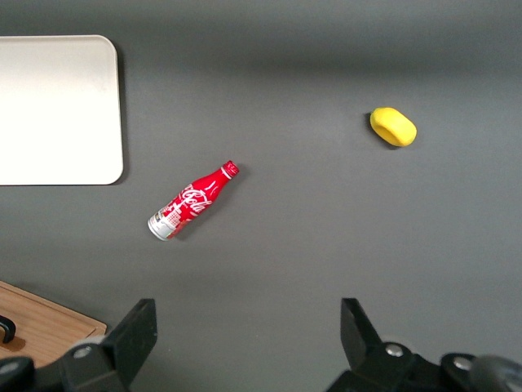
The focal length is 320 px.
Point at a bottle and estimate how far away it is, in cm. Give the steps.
Position in the image: (198, 196)
Opposite edges: (154, 233), (234, 165)
Apparent size = √((234 − 154)² + (233 − 165)²) = 105 px
Physical size ≈ 18.6 cm
Depth = focal length × physical size ÷ apparent size = 320 × 18.6 ÷ 105 = 56.7 cm
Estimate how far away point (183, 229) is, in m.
0.604
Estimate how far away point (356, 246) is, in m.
0.600
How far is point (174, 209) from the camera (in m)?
0.550
